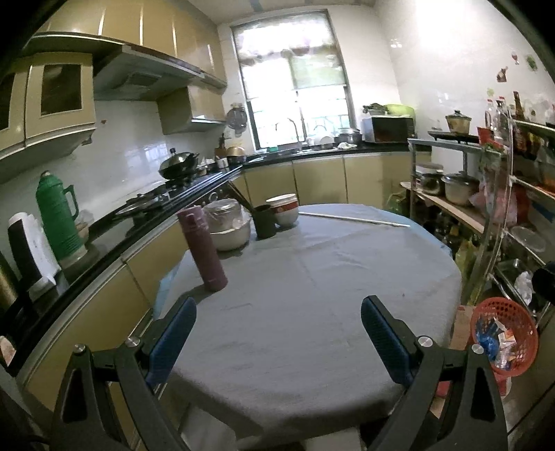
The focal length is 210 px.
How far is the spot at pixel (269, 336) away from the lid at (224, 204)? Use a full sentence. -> The actual distance between the spot at pixel (269, 336) and the lid at (224, 204) is close to 46.4 cm.
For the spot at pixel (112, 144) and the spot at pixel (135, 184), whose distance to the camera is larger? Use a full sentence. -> Seen from the camera, of the spot at pixel (112, 144) and the spot at pixel (135, 184) the further one is the spot at pixel (135, 184).
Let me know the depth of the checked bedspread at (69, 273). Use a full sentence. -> I can't tell, because I don't see any checked bedspread.
